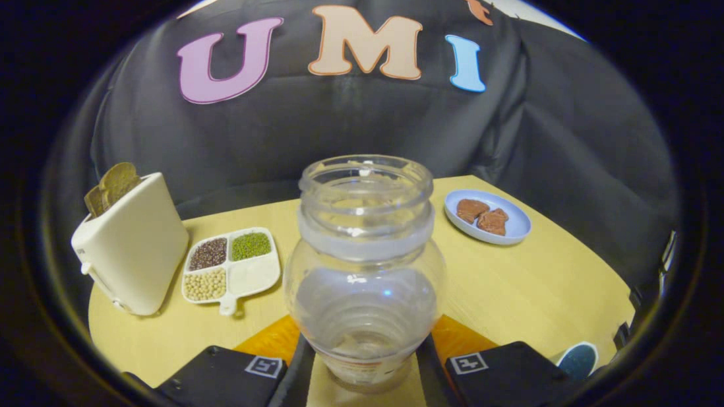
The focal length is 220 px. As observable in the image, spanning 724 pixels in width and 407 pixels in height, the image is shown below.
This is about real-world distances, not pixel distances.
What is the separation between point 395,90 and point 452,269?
54.6 centimetres

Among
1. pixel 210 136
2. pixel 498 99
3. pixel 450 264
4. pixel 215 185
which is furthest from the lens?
pixel 498 99

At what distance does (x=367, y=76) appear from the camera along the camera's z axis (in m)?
0.490

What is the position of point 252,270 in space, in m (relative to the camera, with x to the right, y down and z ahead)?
(-0.148, 0.099, 0.251)

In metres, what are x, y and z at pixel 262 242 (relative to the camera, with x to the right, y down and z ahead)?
(-0.155, 0.065, 0.304)

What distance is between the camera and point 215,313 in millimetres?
186

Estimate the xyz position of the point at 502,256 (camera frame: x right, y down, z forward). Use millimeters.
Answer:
(239, 98, 299)

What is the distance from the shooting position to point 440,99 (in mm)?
587

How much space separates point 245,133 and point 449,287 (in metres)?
0.576

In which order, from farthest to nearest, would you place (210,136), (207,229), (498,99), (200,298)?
(498,99)
(210,136)
(207,229)
(200,298)

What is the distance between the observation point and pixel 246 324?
180 mm

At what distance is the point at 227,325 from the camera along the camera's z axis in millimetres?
173

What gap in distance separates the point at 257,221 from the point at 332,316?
36.2cm

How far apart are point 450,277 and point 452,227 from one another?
0.140 meters

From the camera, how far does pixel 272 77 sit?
415mm

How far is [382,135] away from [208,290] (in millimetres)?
584

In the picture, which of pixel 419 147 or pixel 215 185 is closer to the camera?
pixel 215 185

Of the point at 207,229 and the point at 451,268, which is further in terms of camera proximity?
the point at 207,229

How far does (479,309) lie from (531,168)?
2.839 ft

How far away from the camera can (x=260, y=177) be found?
0.543 metres

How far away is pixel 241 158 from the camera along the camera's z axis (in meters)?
0.497

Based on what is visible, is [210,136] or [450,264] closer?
[450,264]

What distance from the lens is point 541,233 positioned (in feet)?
1.180
